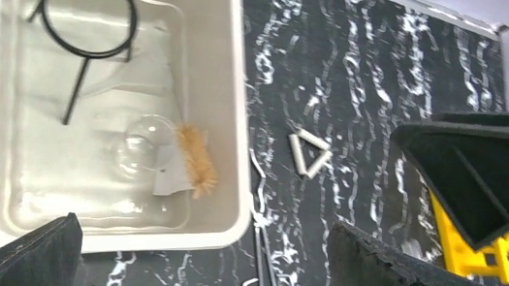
Q1. Horizontally in the frame, is the hand to the right or left of the triangle located at x=299, y=154?
A1. left

Q2. Is 50 cm of forward travel enough to carry the fingertips beyond the point where they line up with the triangle located at x=299, y=154? Yes or no?
A2. yes

Q3. To get to the triangle located at x=299, y=154, must the brush located at x=197, y=159 move right or left in the picture?
A3. right

Q4. Does a forward move of 40 cm leave the gripper's fingertips short of the brush located at x=197, y=159? Yes or no?
A4. no

